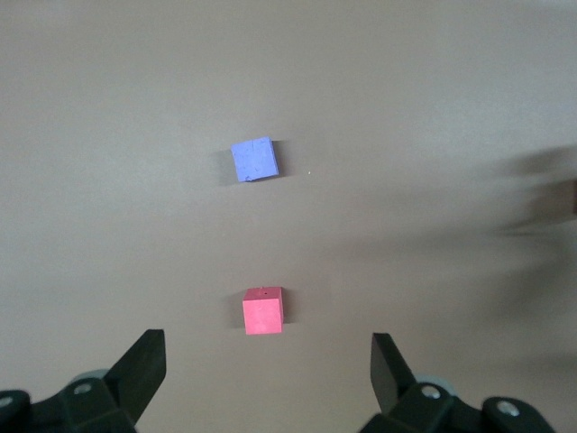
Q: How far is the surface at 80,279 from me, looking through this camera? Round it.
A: approximately 63 cm
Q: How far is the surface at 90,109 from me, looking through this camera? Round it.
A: approximately 59 cm
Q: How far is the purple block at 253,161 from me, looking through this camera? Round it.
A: approximately 54 cm
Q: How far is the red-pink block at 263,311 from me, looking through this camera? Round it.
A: approximately 57 cm
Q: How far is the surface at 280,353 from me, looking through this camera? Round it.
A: approximately 64 cm
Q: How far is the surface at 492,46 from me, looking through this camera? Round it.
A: approximately 56 cm
